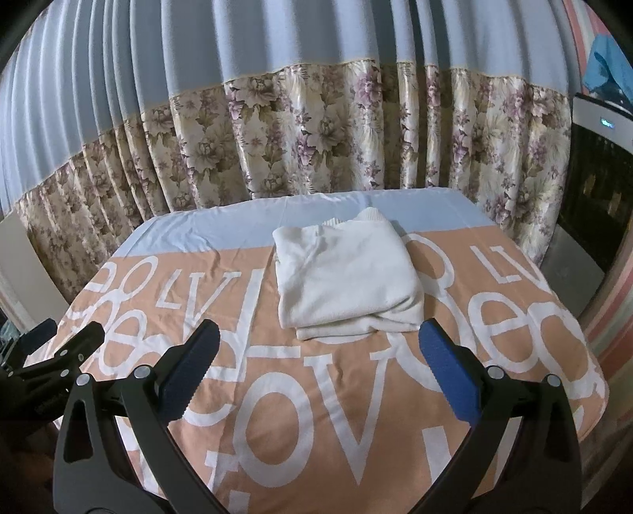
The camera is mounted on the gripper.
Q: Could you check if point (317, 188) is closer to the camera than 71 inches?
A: yes
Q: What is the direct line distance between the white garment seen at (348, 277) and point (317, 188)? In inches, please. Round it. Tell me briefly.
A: 22 inches
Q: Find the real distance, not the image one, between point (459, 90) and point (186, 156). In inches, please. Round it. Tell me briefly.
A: About 37 inches apart.
